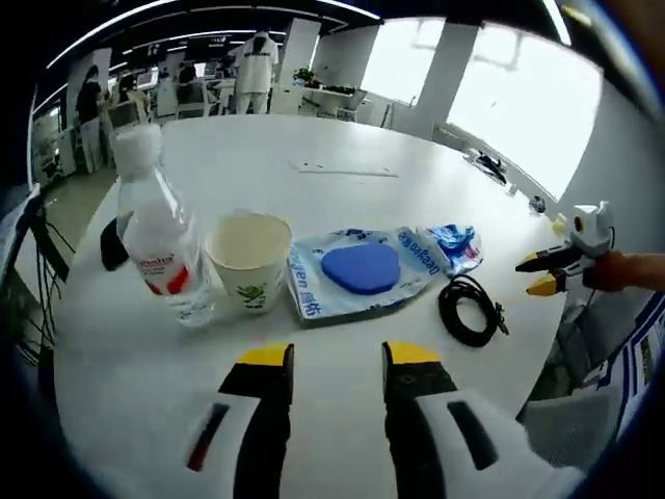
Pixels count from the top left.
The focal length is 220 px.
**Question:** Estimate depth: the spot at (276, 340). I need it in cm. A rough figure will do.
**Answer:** 19 cm

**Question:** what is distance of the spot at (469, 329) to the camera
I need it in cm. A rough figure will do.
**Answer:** 23 cm

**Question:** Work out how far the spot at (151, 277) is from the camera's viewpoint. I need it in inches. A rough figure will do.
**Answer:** 4 in

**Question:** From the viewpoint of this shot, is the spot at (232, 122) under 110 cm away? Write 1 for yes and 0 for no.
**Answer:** 1

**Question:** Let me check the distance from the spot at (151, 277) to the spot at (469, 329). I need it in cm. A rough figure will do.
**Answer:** 33 cm

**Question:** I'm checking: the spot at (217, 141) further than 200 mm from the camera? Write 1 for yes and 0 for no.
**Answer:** 1

